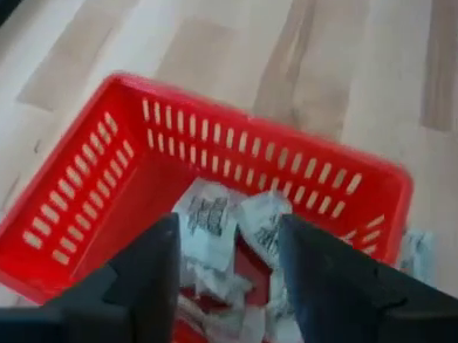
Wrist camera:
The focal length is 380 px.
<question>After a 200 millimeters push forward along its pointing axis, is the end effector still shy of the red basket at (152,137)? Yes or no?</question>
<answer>no</answer>
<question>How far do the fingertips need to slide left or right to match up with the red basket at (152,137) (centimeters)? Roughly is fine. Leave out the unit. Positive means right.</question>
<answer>-4</answer>
